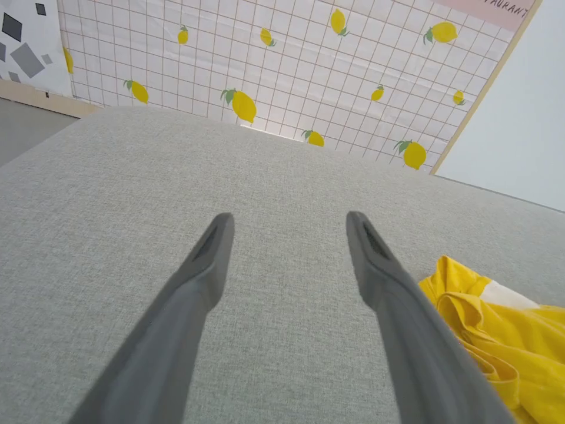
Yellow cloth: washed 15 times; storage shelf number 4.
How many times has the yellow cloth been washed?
The yellow cloth has been washed 15 times.
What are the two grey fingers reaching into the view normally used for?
They are used for gripping and picking things up.
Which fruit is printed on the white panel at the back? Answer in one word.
Lemon
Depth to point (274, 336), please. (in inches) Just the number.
7.6
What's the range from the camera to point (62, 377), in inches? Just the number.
5.9
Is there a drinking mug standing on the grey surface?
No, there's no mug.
